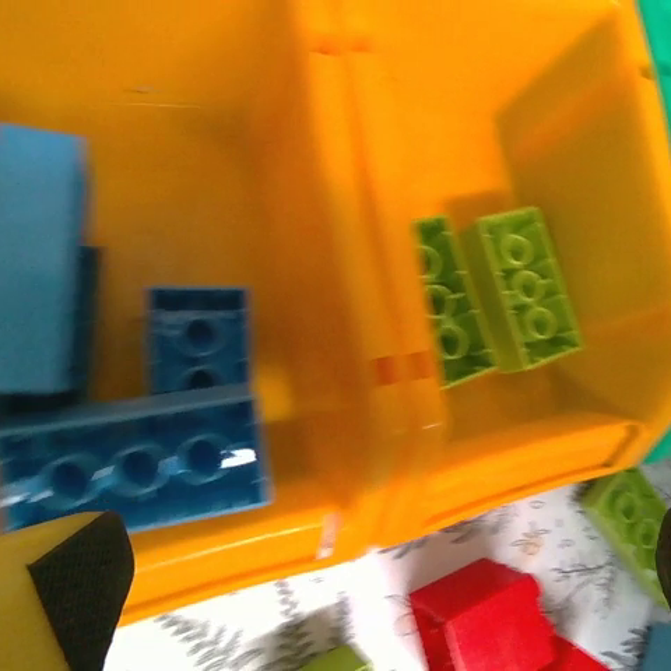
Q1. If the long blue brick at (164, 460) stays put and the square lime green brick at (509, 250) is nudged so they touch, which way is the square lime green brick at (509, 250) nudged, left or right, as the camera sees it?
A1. left

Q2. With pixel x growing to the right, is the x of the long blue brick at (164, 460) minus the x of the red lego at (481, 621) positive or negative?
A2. negative

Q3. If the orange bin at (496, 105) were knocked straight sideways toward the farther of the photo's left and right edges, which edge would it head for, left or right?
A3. left

